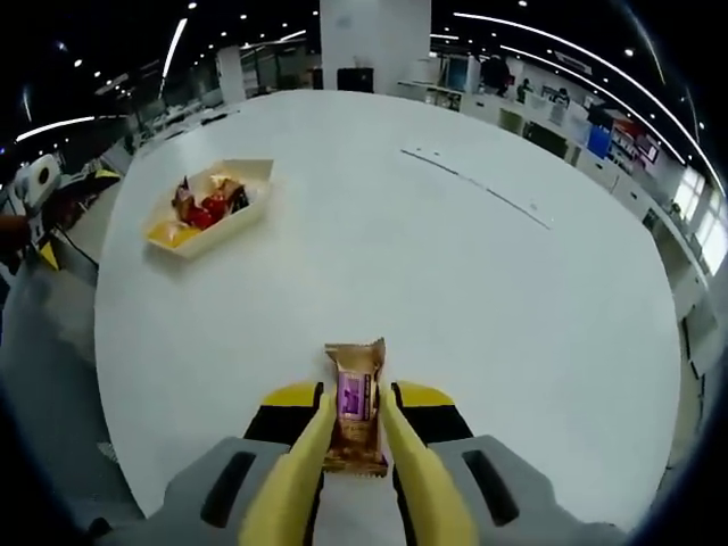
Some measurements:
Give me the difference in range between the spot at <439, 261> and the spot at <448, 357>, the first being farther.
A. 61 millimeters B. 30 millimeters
A
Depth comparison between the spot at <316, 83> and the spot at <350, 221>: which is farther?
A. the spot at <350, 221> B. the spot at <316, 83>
B
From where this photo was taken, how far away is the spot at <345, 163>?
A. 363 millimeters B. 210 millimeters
A
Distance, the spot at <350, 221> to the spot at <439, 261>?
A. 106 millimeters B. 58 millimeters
A
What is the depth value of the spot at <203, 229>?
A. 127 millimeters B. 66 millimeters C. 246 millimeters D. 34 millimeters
C
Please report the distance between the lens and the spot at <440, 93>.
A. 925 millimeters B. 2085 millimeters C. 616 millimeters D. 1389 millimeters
B
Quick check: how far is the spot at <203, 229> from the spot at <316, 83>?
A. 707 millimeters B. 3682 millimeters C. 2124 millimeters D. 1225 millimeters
B
